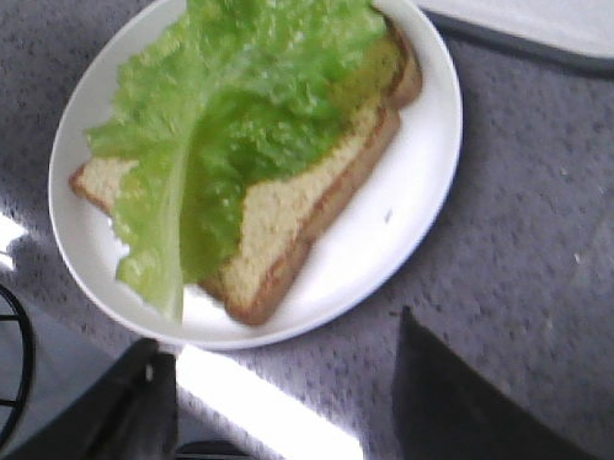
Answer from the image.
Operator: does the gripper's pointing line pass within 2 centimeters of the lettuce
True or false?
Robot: False
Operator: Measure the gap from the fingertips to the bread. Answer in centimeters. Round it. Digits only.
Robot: 12
